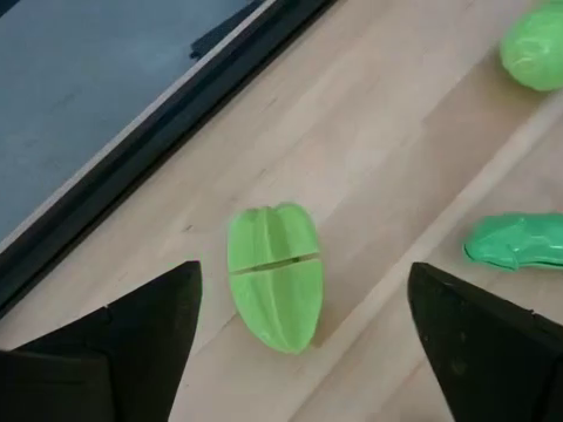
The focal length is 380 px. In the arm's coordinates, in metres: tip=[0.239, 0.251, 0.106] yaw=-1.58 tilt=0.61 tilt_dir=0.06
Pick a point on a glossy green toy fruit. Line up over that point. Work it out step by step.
Glossy green toy fruit: pixel (272, 244)
Where the gripper would land: (301, 296)
Gap right in the image ≈ -0.013 m
Gap up in the image ≈ 0.025 m
Image right, in the arm's axes = (cos(yaw), sin(yaw)) = (cos(-1.58), sin(-1.58)) = (-0.009, -1.000)
Image up, in the arm's axes = (-sin(yaw), cos(yaw)) = (1.000, -0.009)
Move = gap right × image right + gap up × image up = -0.013 × (-0.009, -1.000) + 0.025 × (1.000, -0.009) = (0.025, 0.013) m
Target = tip + move = (0.239, 0.251) + (0.025, 0.013) = (0.264, 0.264) m
Length of the move = √(0.025² + 0.013²) = 0.028 m
Lined up to begin with (within 0.02 m)? 0.028 ≥ 0.02, so no
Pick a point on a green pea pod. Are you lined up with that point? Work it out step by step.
Green pea pod: pixel (551, 240)
Where the gripper would land: (301, 296)
Gap right in the image ≈ 0.130 m
Gap up in the image ≈ 0.027 m
Image right, in the arm's axes = (cos(yaw), sin(yaw)) = (cos(-1.58), sin(-1.58)) = (-0.009, -1.000)
Image up, in the arm's axes = (-sin(yaw), cos(yaw)) = (1.000, -0.009)
Move = gap right × image right + gap up × image up = 0.130 × (-0.009, -1.000) + 0.027 × (1.000, -0.009) = (0.026, -0.130) m
Target = tip + move = (0.239, 0.251) + (0.026, -0.130) = (0.265, 0.121) m
Length of the move = √(0.026² + (-0.130)²) = 0.133 m
Lined up (within 0.02 m)? 0.133 ≥ 0.02, so no
